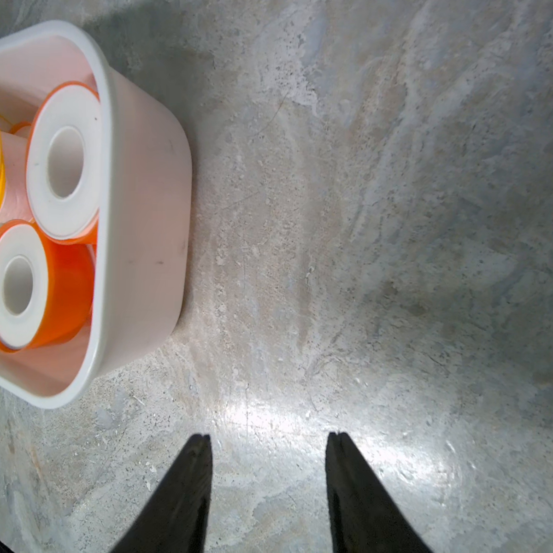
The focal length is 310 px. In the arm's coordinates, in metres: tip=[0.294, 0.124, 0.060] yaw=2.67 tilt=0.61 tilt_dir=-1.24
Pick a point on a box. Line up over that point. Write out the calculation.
Box: at (144, 192)
Spot straight below the gripper: (318, 382)
Gap right in the image ≈ -0.066 m
Gap up in the image ≈ 0.081 m
Image right, in the arm's axes = (cos(yaw), sin(yaw)) = (cos(2.67), sin(2.67)) = (-0.891, 0.454)
Image up, in the arm's axes = (-sin(yaw), cos(yaw)) = (-0.454, -0.891)
Move = gap right × image right + gap up × image up = -0.066 × (-0.891, 0.454) + 0.081 × (-0.454, -0.891) = (0.022, -0.102) m
Target = tip + move = (0.294, 0.124) + (0.022, -0.102) = (0.316, 0.022) m
Distance to move = √(0.022² + (-0.102)²) = 0.104 m
Already lined up (within 0.02 m)? 0.104 ≥ 0.02, so no
